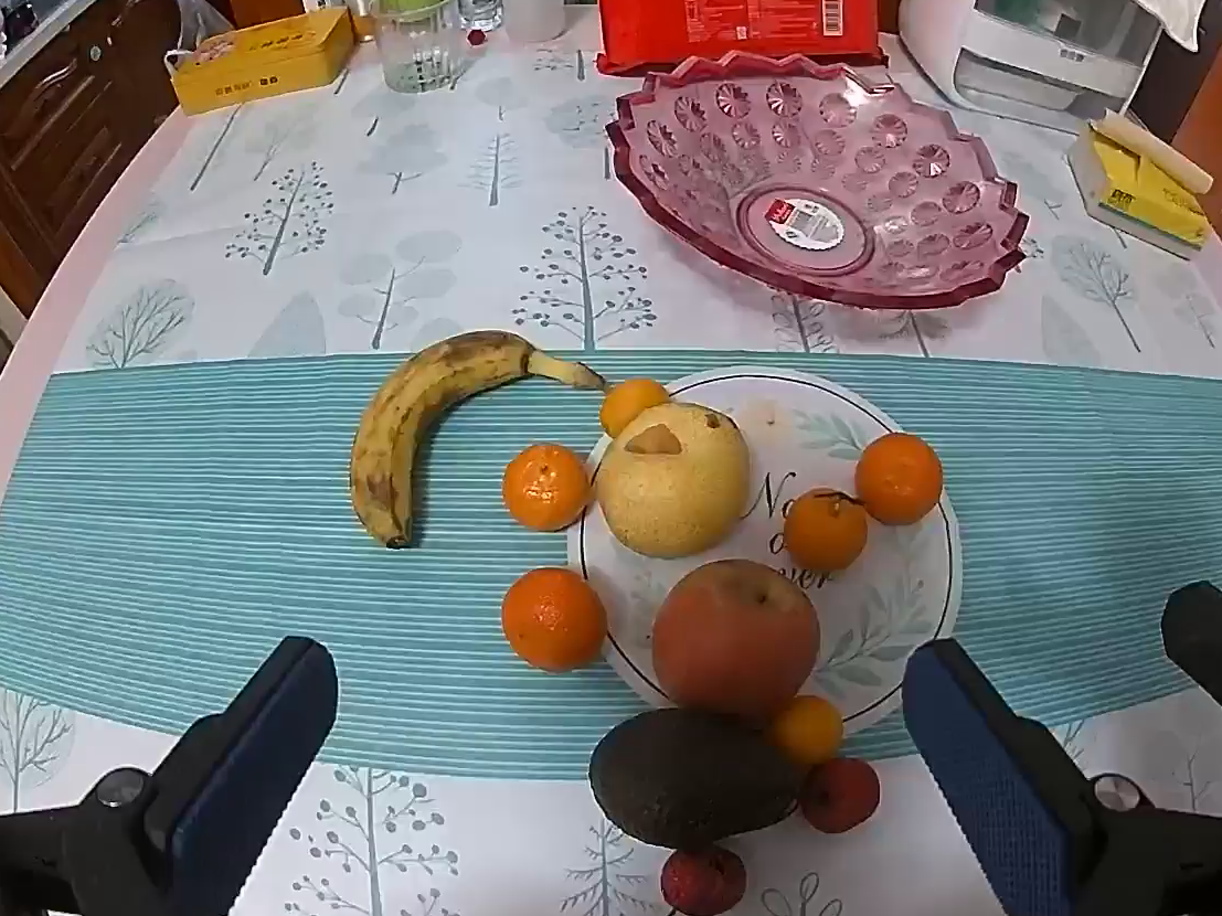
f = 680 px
If the photo were cut along a vertical line running between the red apple and the banana, which piece would hold the banana, the left or right one?
Options: right | left
left
If the photo is rotated 180 degrees, on which side of the banana does the red apple appear, right or left?
Options: left | right
left
Suppose a sheet of paper hides the photo's left half. Would most of the yellow tin located at <262, 59> be hidden?
Options: yes | no
yes
